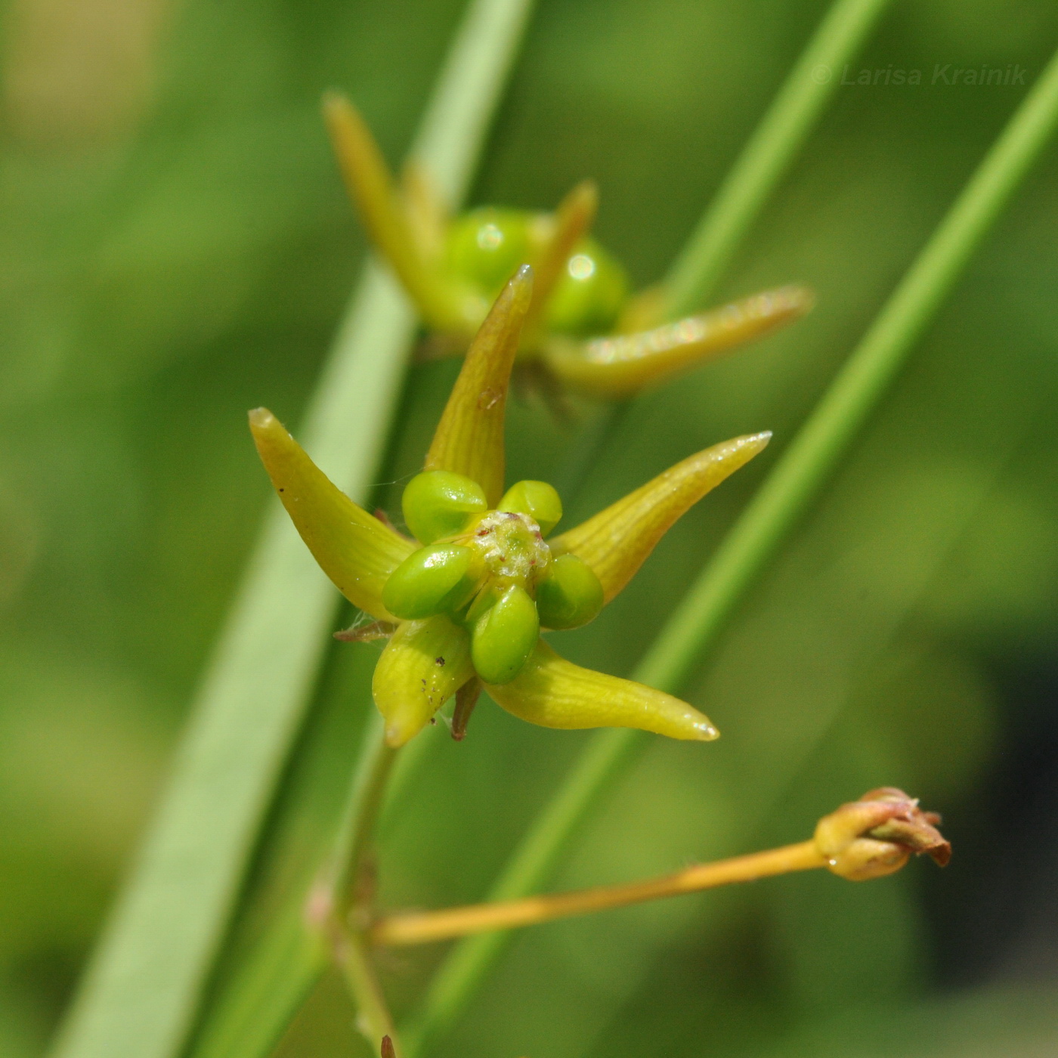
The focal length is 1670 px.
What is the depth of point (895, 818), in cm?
4.5
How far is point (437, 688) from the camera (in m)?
0.042
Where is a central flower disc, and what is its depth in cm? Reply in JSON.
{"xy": [510, 547], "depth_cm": 4.3}
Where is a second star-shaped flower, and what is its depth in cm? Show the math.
Position in the image: (491, 558)
Edges: (254, 410), (716, 732)
Apparent size = √((716 - 254)² + (732 - 410)²) = 563 px
Real size ≈ 1.4 cm
Distance = focal length · real size / apparent size = 1670 · 1.4 / 563 = 4.2 cm
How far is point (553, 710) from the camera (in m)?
0.042
